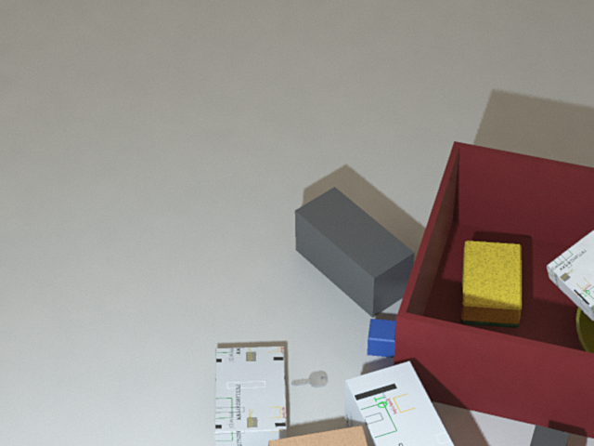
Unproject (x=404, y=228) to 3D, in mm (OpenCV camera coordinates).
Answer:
(123, 6, 1608)

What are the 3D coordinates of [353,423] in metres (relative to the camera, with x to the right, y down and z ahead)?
(0.055, 0.195, 1.372)

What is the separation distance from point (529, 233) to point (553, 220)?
0.121 feet

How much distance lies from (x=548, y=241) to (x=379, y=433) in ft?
1.266

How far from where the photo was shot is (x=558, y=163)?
1505mm

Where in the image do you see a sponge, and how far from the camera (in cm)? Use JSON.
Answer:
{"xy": [491, 284], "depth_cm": 149.9}

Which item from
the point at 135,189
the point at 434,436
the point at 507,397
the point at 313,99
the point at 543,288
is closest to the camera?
the point at 434,436

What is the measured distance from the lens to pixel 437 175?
5.472ft

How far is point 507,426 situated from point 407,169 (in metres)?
0.382

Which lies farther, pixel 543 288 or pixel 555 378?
pixel 543 288

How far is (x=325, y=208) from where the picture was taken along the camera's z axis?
154.2 centimetres

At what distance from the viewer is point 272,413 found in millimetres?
1397

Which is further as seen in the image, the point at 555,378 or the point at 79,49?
the point at 79,49

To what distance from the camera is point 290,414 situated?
1428 millimetres

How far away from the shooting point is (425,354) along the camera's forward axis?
138.7 centimetres

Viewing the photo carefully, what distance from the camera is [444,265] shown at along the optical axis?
5.130ft

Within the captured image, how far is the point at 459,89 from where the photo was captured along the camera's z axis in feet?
5.824

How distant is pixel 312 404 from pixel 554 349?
0.854 feet

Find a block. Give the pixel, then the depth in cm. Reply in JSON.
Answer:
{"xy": [381, 338], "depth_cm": 145.9}
